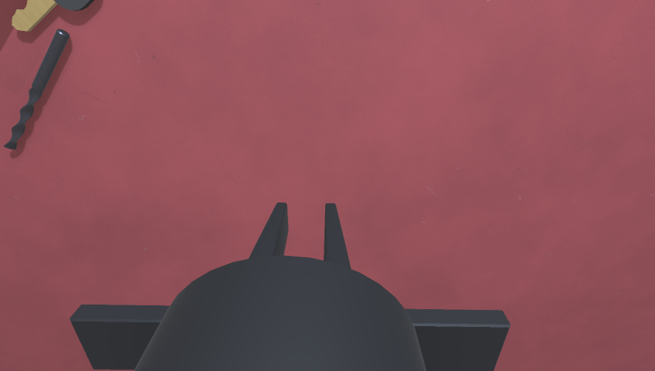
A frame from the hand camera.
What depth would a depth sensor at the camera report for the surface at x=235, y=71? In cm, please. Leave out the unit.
16.4
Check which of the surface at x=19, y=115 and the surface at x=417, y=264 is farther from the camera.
surface at x=417, y=264
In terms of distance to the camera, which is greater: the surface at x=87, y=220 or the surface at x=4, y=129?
surface at x=87, y=220
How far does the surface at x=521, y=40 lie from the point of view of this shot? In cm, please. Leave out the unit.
16.2
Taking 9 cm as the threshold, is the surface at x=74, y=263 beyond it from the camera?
yep
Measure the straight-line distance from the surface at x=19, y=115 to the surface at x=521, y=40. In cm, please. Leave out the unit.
25.1
